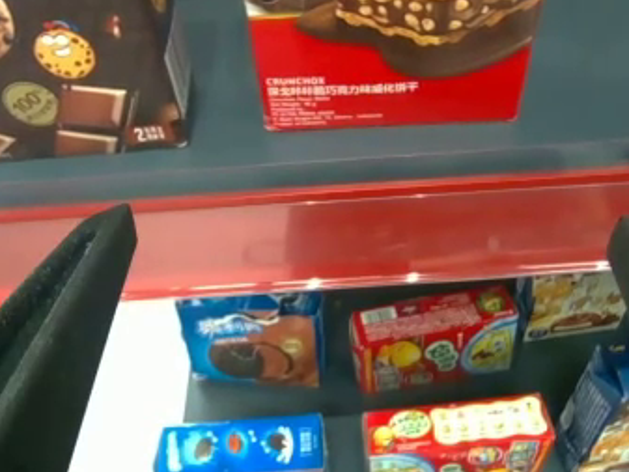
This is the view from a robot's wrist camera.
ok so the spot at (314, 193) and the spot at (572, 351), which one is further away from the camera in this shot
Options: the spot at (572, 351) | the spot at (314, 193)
the spot at (572, 351)
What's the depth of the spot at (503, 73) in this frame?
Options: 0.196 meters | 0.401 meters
0.196 meters
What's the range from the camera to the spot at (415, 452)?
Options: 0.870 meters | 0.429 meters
0.429 meters
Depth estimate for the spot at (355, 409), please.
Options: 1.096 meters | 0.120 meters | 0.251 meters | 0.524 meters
0.524 meters
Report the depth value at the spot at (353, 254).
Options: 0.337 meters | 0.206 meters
0.206 meters
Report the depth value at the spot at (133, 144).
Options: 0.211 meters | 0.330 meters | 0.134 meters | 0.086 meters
0.211 meters
